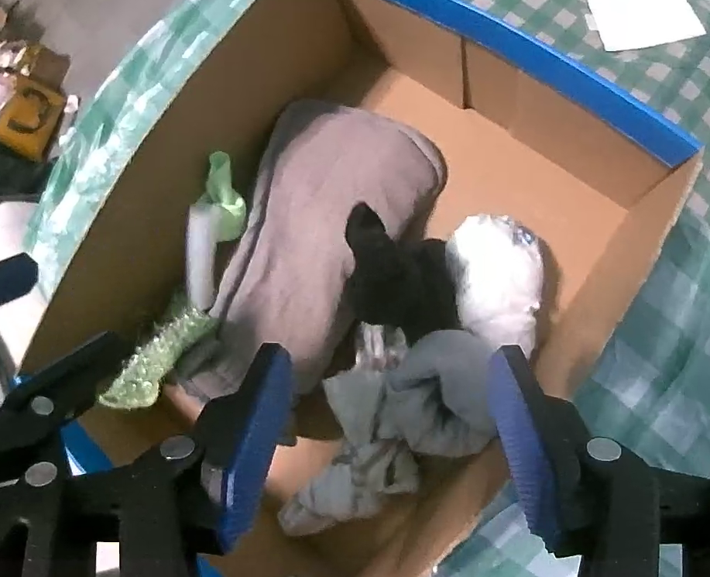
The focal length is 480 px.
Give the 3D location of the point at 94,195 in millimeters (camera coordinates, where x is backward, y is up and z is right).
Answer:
(-353, 72, -221)

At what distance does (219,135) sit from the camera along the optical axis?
26.3 cm

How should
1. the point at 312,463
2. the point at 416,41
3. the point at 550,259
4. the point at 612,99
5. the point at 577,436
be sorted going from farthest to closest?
the point at 312,463 > the point at 550,259 > the point at 416,41 > the point at 612,99 > the point at 577,436

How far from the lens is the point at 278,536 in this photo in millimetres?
276

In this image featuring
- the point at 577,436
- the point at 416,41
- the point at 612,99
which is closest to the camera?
the point at 577,436

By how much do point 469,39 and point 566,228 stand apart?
0.130m

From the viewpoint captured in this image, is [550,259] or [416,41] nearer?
[416,41]

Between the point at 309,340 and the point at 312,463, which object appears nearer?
the point at 309,340

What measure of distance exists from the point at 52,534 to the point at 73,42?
1.868 meters

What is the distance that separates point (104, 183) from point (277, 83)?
18.6 centimetres

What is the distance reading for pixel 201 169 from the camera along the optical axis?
0.882 ft

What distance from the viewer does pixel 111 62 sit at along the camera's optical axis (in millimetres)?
1285

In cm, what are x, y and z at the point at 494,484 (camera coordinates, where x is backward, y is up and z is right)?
(-17.3, -7.9, 5.3)

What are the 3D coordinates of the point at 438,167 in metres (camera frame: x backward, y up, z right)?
(-0.282, 0.073, 0.051)

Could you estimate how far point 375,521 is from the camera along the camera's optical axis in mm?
281

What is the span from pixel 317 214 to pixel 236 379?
0.104m

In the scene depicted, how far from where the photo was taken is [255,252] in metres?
0.281

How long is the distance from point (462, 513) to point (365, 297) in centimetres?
10.9

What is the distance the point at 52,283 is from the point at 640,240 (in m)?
0.430

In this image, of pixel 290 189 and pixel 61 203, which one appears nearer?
pixel 290 189

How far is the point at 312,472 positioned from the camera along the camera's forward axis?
0.295 m

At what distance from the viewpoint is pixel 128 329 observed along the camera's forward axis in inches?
11.80

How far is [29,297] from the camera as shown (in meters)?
0.696
